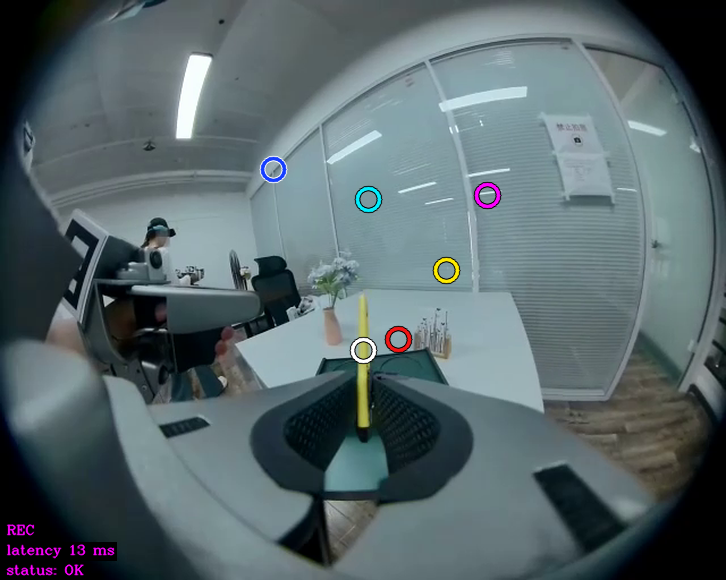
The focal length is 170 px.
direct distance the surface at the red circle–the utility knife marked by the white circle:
0.489 meters.
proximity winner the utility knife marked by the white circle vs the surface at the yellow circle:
The utility knife marked by the white circle.
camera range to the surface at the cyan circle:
1.237 meters.
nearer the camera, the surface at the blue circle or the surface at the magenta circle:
The surface at the magenta circle.
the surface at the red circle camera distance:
0.572 meters.
